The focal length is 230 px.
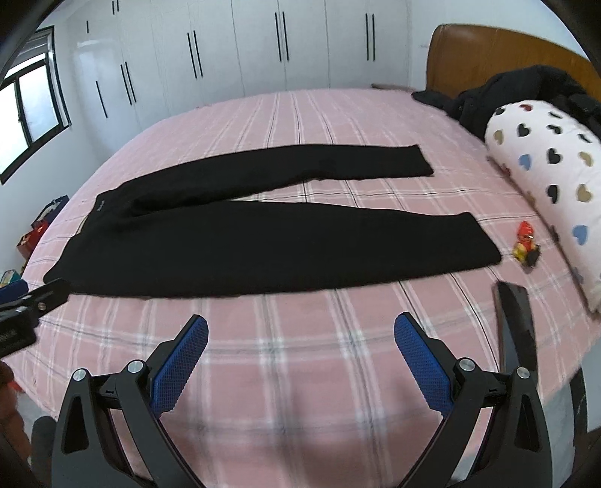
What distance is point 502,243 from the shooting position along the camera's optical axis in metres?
0.304

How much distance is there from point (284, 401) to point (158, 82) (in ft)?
8.613

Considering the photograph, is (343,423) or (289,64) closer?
(343,423)

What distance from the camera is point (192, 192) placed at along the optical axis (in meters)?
0.399

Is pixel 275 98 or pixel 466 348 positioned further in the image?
pixel 275 98

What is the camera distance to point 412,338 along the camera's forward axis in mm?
92

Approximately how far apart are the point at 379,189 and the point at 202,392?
0.416 metres

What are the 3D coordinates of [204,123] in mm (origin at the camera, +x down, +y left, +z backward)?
(-564, 427, -830)

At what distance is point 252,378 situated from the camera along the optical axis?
200 millimetres

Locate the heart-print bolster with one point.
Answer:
(544, 168)

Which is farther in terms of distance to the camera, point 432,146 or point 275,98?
point 275,98

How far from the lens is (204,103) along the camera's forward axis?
1770mm

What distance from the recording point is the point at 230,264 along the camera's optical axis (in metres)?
0.290

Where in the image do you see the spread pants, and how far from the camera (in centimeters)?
[262, 240], 31.4 centimeters

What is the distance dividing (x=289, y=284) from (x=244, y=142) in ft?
1.657

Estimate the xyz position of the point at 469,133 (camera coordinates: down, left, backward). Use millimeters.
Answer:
(-502, -693, -687)

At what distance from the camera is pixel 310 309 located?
25.0 centimetres

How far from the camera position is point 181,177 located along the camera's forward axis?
0.475 m

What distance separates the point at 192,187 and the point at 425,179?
0.485 meters
